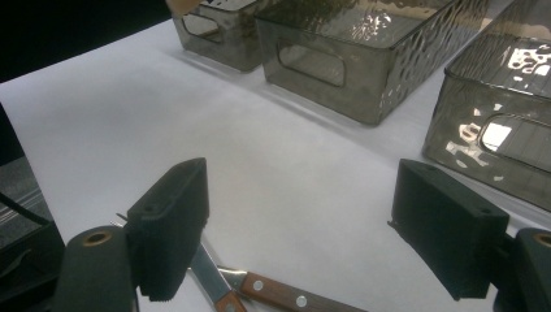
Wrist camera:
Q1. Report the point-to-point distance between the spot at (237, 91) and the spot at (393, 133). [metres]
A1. 0.180 m

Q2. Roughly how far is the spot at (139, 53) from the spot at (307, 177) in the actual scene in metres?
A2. 0.363 m

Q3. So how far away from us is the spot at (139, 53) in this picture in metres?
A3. 0.440 m

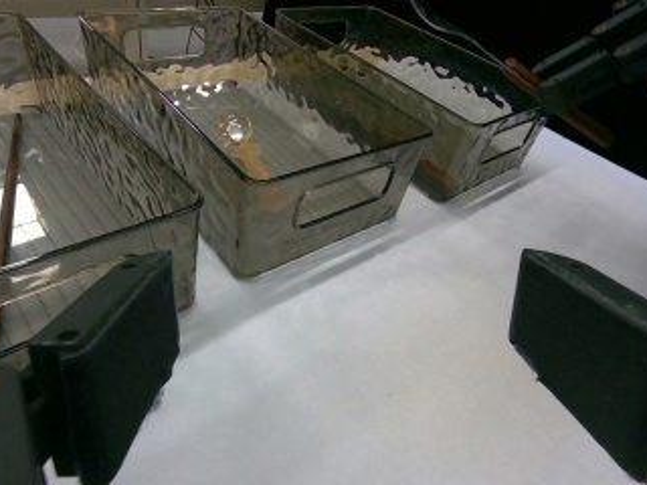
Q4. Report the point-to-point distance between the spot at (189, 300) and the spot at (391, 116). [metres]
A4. 0.197 m

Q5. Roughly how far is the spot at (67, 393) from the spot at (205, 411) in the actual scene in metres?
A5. 0.160 m

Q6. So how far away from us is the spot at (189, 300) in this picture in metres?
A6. 0.244 m

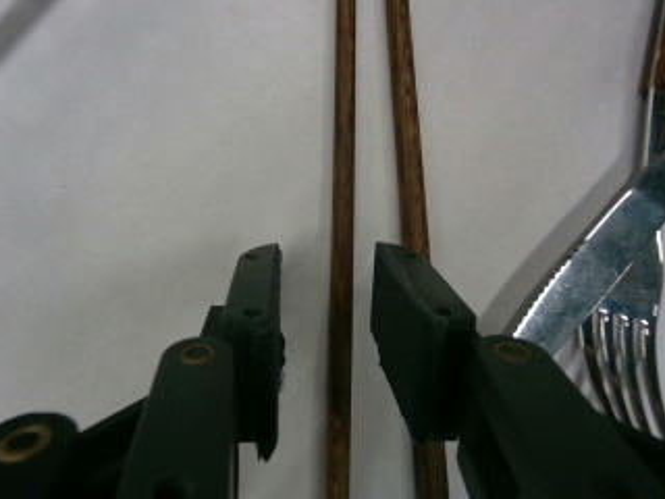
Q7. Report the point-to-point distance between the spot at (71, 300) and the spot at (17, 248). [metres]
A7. 0.019 m

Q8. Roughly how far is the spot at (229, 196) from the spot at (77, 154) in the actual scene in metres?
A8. 0.040 m

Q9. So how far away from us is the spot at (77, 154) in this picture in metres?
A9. 0.111 m

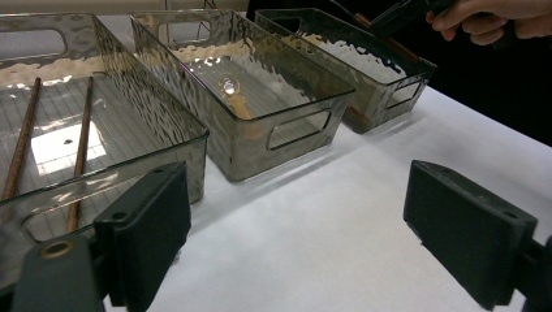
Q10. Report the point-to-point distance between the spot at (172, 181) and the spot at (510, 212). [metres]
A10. 0.088 m

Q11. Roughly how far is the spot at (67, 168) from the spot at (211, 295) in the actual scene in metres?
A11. 0.174 m

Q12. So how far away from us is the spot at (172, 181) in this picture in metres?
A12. 0.085 m

